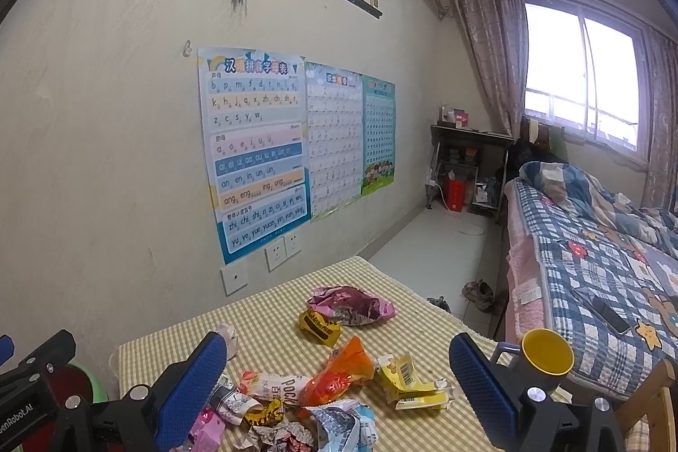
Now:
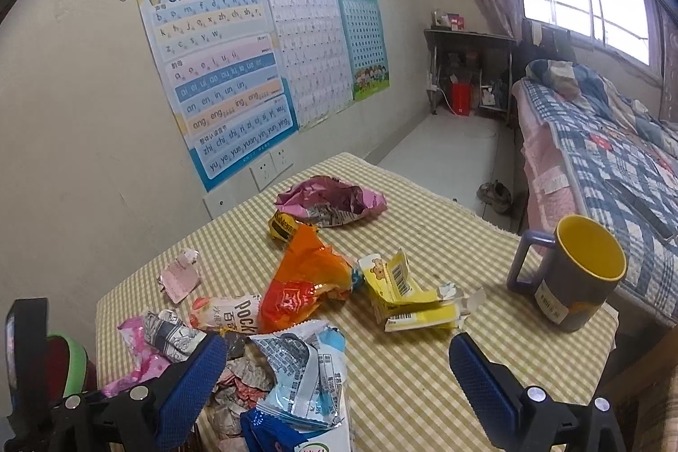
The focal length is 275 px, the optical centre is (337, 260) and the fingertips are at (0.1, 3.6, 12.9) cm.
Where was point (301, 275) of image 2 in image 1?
[344, 368]
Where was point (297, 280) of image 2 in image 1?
[340, 371]
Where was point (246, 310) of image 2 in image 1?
[291, 386]
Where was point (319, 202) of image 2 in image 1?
[343, 305]
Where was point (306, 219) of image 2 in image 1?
[331, 318]
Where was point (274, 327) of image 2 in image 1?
[319, 402]
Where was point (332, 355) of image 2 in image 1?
[369, 422]
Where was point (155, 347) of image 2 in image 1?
[210, 404]
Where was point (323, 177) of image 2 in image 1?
[351, 288]
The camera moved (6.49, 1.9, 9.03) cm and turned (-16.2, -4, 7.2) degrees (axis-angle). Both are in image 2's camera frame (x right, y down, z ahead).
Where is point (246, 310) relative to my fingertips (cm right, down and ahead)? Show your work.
In image 1: (291, 386)
Lens distortion: small
With the camera's turn undone = (291, 386) rotated by (16.2, 4, -7.2) degrees = (324, 303)
Parallax in x = 324 - 246 = 78 px
Pixels from centre = 324 - 337 = -13 px
Depth = (focal length × move right - pixels from centre × move ahead) / parallax = (275 × 6.49 - (-13) × 9.03) / 78 = (1784.75 - (-117.39)) / 78 = 1902.14 / 78 = 24.4 cm
Right of the camera ≈ -8.5 cm
Down from the camera ≈ 4.6 cm
From the fingertips = (right, down, depth) - fingertips = (-8.5, 4.6, 24.4) - (0.1, 3.6, 12.9) = (-8.6, 1.0, 11.5) cm
Between the fingers? no
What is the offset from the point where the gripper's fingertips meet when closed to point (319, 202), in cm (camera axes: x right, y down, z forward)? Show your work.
In image 1: (343, 305)
Lens distortion: small
With the camera's turn undone = (343, 305) rotated by (16.2, 4, -7.2) degrees = (363, 225)
Parallax in x = 363 - 319 = 44 px
Pixels from centre = 363 - 337 = 26 px
Depth = (focal length × move right - pixels from centre × move ahead) / parallax = (275 × 6.49 - 26 × 9.03) / 44 = (1784.75 - 234.78) / 44 = 1549.97 / 44 = 35.2 cm
Right of the camera = (x - centre x) × depth / focal length = (319 - 337) × 35.2 / 275 = -2.3 cm
Down from the camera = (y - centre y) × depth / focal length = (202 - 260) × 35.2 / 275 = -7.4 cm
From the fingertips = (right, down, depth) - fingertips = (-2.3, -7.4, 35.2) - (0.1, 3.6, 12.9) = (-2.4, -11.0, 22.3) cm
Between the fingers? no
